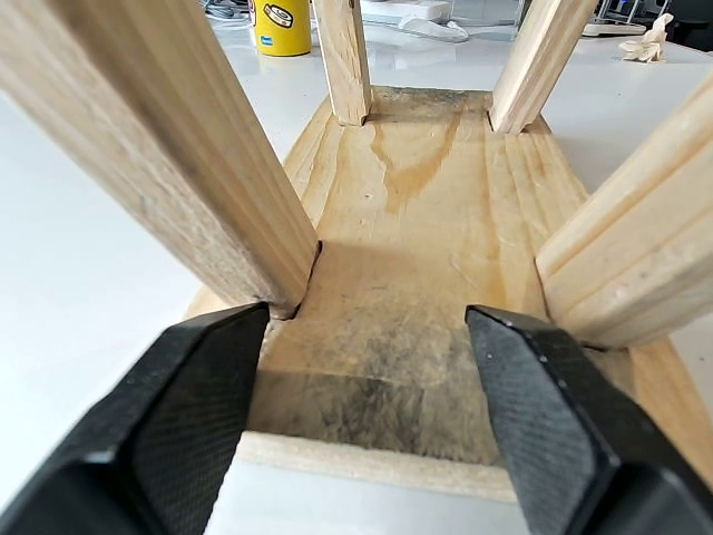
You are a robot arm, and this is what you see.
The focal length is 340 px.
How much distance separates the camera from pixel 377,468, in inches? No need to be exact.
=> I'd estimate 4 inches.
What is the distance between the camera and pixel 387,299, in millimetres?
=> About 108 millimetres.
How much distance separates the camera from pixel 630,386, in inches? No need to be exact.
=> It's about 3 inches away.
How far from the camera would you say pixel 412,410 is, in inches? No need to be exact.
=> 3 inches, roughly.
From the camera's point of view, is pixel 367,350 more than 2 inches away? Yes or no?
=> yes
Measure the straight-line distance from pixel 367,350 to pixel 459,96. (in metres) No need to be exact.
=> roughly 0.22 metres
